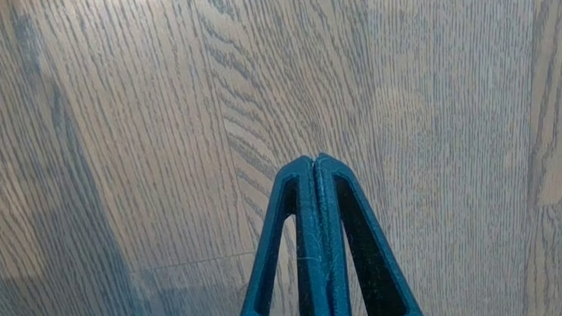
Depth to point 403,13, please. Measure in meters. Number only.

0.38

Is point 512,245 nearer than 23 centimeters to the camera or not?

No

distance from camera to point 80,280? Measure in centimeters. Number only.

47

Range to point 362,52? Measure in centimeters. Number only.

39

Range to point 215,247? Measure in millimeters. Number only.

453

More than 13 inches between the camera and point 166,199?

Yes

